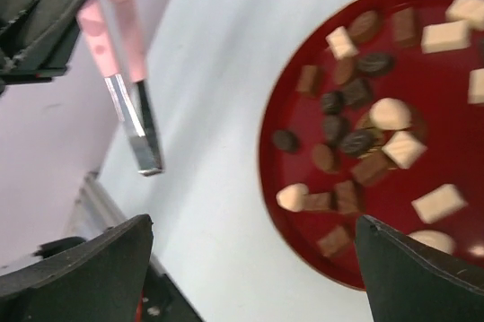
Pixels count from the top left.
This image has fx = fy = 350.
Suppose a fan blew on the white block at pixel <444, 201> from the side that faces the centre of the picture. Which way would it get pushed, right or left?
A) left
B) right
B
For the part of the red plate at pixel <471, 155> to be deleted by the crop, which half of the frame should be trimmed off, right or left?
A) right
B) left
A
